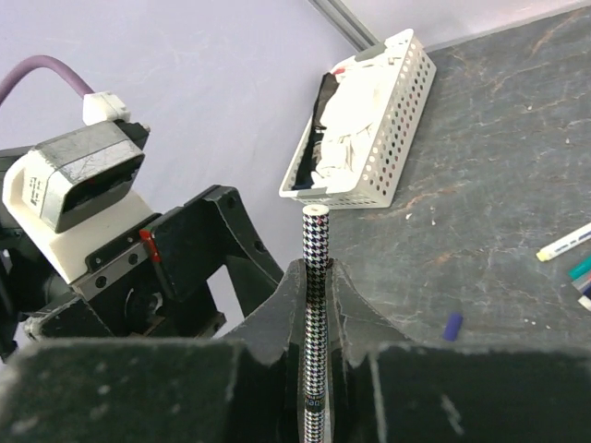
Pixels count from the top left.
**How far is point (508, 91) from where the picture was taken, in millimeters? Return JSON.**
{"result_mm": 517}

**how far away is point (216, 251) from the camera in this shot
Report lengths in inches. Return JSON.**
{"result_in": 10}

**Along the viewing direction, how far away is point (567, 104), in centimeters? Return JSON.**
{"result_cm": 44}

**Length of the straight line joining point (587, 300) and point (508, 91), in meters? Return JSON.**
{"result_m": 0.31}

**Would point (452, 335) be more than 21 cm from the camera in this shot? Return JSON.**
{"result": true}

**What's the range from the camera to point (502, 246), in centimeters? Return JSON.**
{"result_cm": 42}

